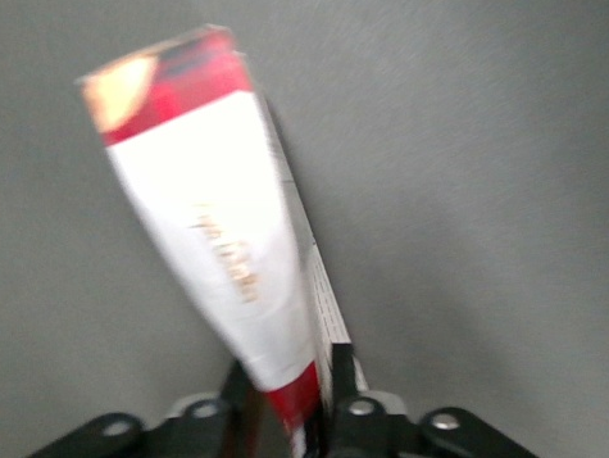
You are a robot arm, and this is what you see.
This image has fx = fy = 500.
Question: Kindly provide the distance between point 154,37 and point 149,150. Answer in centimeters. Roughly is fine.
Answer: 14 centimetres

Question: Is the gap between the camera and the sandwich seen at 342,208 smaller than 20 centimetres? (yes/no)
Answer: I can't spot any sandwich.

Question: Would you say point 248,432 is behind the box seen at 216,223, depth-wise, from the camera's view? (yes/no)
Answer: yes

